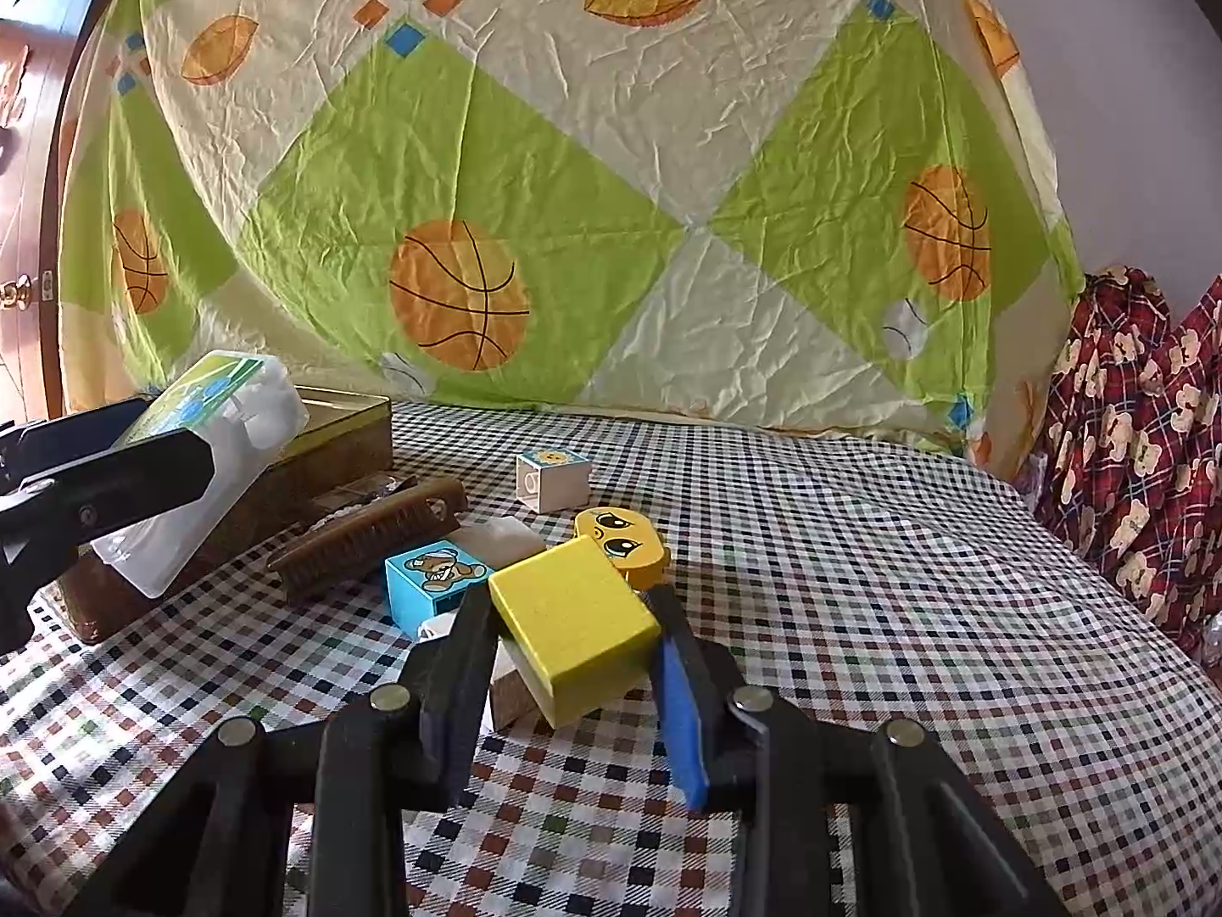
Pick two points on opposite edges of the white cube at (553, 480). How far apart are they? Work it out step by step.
Physical span ≈ 4.9 cm
Endpoints: (516, 480), (589, 480)
Span in pixels = 589 - 516 = 73 px
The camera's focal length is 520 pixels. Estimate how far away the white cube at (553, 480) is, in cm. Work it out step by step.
Depth = focal length * physical span / span in pixels = 520 * 4.9 / 73 = 34.9 cm
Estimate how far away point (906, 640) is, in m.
0.205
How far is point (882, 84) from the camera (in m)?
0.386
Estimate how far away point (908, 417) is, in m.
0.492
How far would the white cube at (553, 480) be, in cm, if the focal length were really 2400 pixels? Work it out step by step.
Depth = focal length * physical span / span in pixels = 2400 * 4.9 / 73 = 161.1 cm
